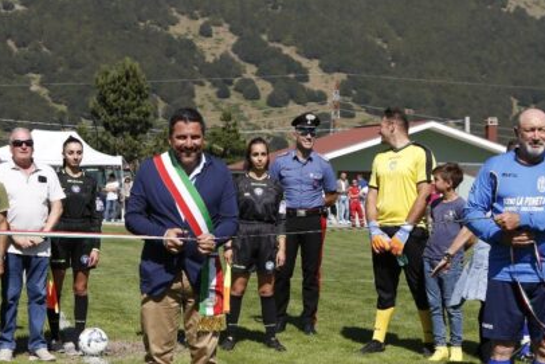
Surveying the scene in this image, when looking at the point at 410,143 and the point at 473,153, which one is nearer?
the point at 410,143

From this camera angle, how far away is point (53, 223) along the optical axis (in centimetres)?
979

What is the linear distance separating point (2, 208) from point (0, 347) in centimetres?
144

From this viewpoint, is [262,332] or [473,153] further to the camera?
[473,153]

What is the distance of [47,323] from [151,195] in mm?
5817

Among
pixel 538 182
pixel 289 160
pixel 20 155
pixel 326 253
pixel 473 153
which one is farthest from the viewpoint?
pixel 473 153

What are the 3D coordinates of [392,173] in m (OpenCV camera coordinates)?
(1.18, -0.08, 10.46)

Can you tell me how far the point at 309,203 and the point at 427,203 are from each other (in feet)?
5.57

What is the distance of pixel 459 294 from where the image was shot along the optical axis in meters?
10.2

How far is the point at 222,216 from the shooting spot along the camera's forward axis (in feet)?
23.8

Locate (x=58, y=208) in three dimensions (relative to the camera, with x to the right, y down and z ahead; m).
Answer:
(-2.04, 0.25, 9.86)

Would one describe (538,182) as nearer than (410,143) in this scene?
Yes

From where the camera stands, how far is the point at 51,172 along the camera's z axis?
10.1m

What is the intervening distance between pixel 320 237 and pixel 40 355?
346 centimetres

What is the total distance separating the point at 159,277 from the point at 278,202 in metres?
4.25

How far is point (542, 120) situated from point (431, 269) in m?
3.59

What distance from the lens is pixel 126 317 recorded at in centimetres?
1308

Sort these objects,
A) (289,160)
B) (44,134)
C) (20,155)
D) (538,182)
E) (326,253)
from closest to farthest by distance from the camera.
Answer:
(538,182) < (20,155) < (289,160) < (326,253) < (44,134)

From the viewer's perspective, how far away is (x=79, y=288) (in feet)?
34.3

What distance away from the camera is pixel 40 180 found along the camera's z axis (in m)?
9.95

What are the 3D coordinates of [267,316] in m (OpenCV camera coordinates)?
(-0.05, 1.42, 11.03)

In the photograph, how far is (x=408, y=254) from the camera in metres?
10.8

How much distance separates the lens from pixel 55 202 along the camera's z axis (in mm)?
9881
